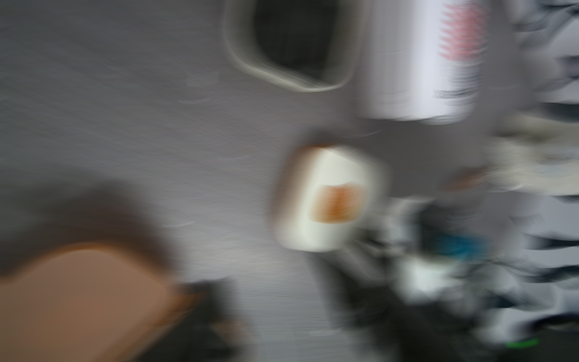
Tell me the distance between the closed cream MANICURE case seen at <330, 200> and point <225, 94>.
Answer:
13.9 centimetres
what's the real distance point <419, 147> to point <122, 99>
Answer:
35.7 centimetres
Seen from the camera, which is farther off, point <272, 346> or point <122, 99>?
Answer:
point <272, 346>
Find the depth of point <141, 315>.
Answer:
18.5 centimetres
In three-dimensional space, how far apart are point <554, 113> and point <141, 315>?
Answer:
91.1 centimetres
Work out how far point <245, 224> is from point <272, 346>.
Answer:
16.3 centimetres
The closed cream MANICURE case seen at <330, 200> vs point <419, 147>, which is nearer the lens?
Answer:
the closed cream MANICURE case seen at <330, 200>
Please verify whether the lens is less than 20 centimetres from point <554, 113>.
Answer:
no
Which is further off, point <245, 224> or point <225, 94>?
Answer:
point <245, 224>
